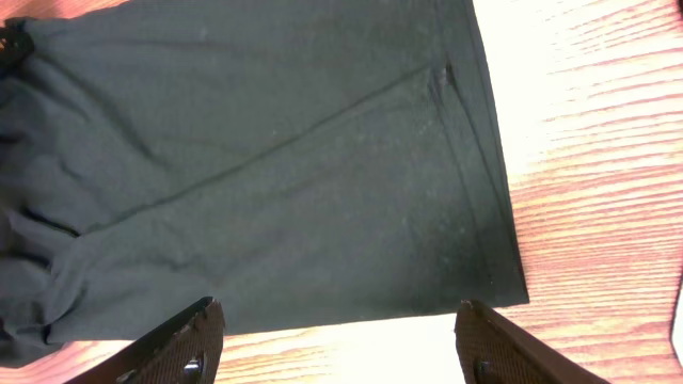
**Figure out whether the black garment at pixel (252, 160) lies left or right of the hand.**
With respect to the fingers, the black garment at pixel (252, 160) is located on the left.

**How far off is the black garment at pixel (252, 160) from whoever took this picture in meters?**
The camera sees the black garment at pixel (252, 160) at a depth of 0.299 m.

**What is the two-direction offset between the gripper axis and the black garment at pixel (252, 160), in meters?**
Aligning the claw with the black garment at pixel (252, 160) in the gripper's own frame takes 0.076 m left and 0.030 m down.

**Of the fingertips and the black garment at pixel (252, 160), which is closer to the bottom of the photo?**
The fingertips are nearer the bottom of the photo than the black garment at pixel (252, 160).

